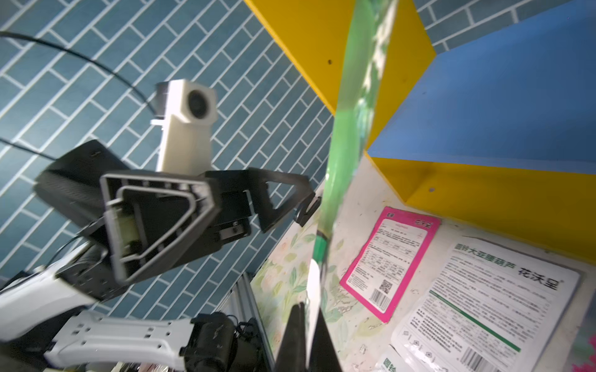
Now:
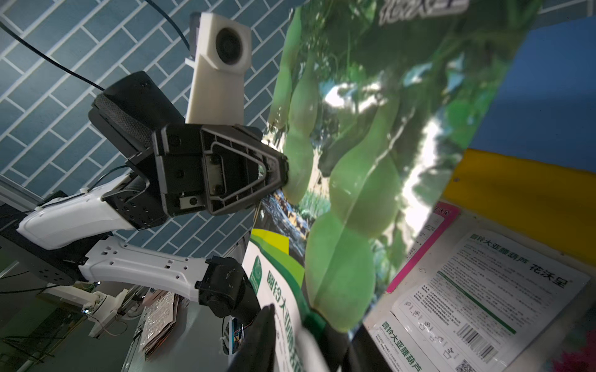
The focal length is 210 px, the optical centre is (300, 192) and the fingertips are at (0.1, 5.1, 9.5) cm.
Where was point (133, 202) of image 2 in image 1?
[88, 275]
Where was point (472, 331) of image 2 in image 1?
[476, 356]
